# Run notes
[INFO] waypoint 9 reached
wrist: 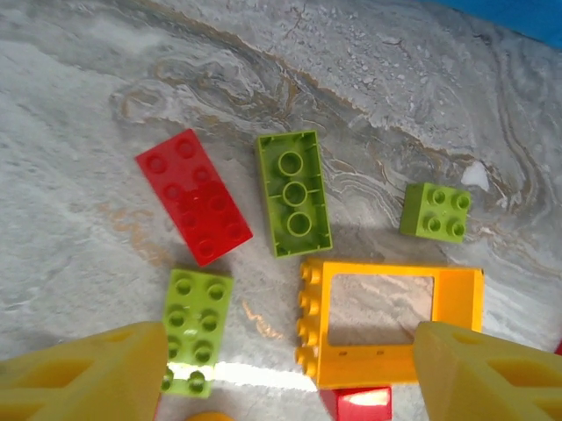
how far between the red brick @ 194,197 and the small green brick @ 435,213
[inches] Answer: ~5.3 inches
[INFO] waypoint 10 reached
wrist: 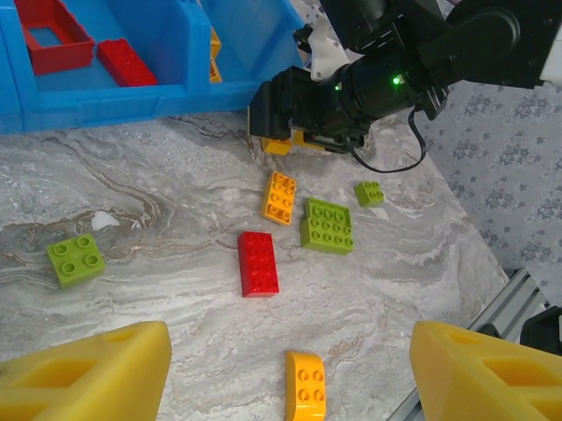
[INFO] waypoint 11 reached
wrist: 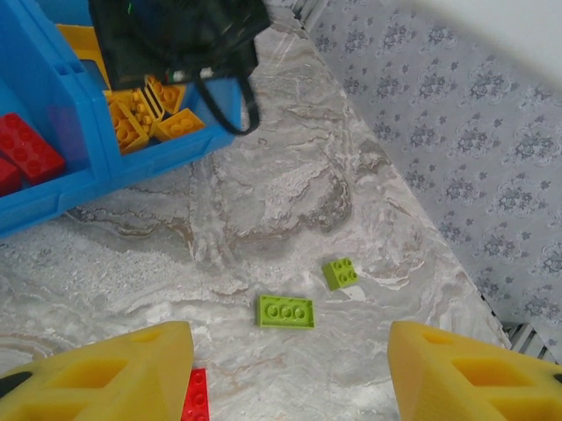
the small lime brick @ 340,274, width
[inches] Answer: ~1.4 inches
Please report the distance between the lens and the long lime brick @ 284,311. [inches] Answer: ~14.4 inches
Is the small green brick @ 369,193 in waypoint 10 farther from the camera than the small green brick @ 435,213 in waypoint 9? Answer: Yes
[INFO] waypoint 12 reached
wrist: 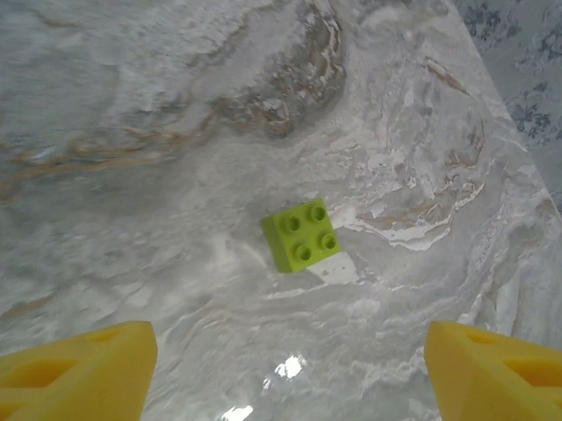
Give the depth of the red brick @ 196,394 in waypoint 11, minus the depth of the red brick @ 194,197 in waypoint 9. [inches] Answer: 4.3 inches
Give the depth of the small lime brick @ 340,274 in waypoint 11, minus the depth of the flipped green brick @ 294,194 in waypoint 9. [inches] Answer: 8.8 inches
